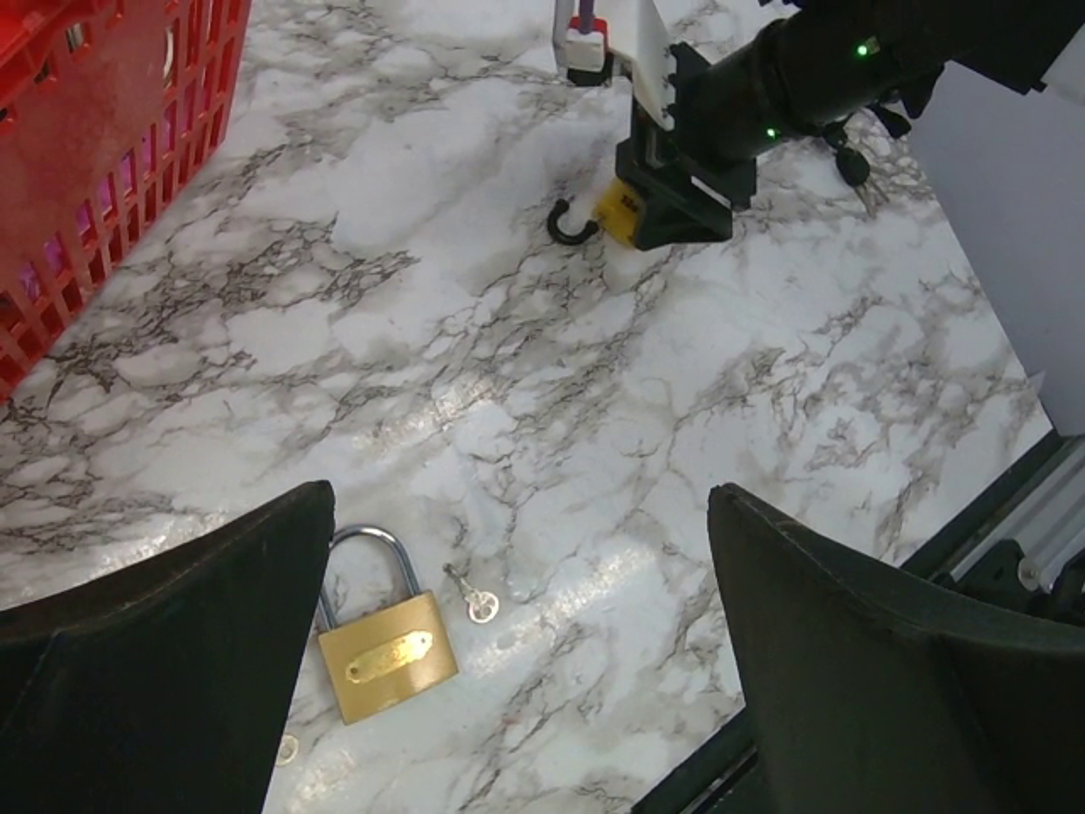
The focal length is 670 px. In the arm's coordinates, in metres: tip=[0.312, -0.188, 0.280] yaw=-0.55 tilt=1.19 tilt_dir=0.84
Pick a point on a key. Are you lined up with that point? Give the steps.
Key: pixel (484, 606)
Spot straight below the gripper: (353, 563)
Gap right in the picture ≈ 0.079 m
Gap up in the picture ≈ -0.024 m
Picture right, in the arm's axes = (cos(yaw), sin(yaw)) = (cos(-0.55), sin(-0.55)) = (0.853, -0.523)
Picture up, in the arm's axes = (-sin(yaw), cos(yaw)) = (0.523, 0.853)
Move = gap right × picture right + gap up × picture up = 0.079 × (0.853, -0.523) + (-0.024) × (0.523, 0.853) = (0.055, -0.062) m
Goal = tip + move = (0.312, -0.188) + (0.055, -0.062) = (0.367, -0.250) m
Distance to move = √(0.055² + (-0.062)²) = 0.083 m
Lined up (within 0.02 m)? 0.083 ≥ 0.02, so no
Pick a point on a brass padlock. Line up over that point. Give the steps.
Brass padlock: pixel (390, 653)
Spot straight below the gripper: (353, 563)
Gap right in the picture ≈ 0.021 m
Gap up in the picture ≈ -0.048 m
Picture right, in the arm's axes = (cos(yaw), sin(yaw)) = (cos(-0.55), sin(-0.55)) = (0.853, -0.523)
Picture up, in the arm's axes = (-sin(yaw), cos(yaw)) = (0.523, 0.853)
Move = gap right × picture right + gap up × picture up = 0.021 × (0.853, -0.523) + (-0.048) × (0.523, 0.853) = (-0.007, -0.052) m
Goal = tip + move = (0.312, -0.188) + (-0.007, -0.052) = (0.305, -0.240) m
Distance to move = √((-0.007)² + (-0.052)²) = 0.052 m
Lined up already (within 0.02 m)? 0.052 ≥ 0.02, so no
